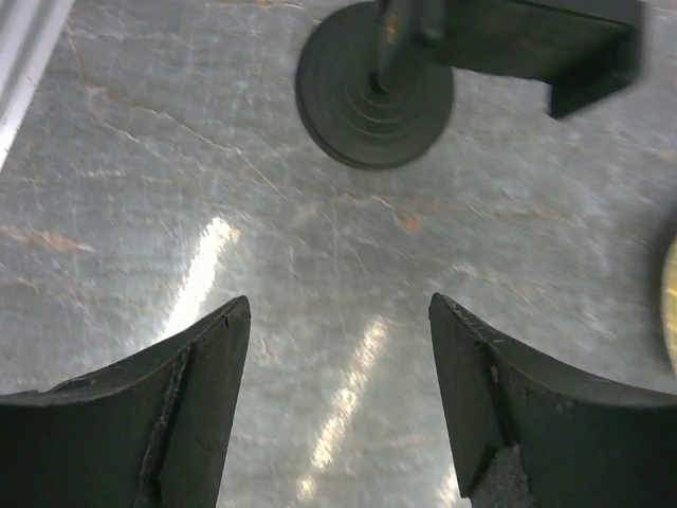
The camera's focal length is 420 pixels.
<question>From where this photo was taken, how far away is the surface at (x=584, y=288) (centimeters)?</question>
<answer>33.8 cm.</answer>
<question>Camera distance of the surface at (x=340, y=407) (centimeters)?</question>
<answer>31.4 cm.</answer>
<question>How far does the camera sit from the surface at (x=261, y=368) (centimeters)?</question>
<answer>30.1 cm.</answer>
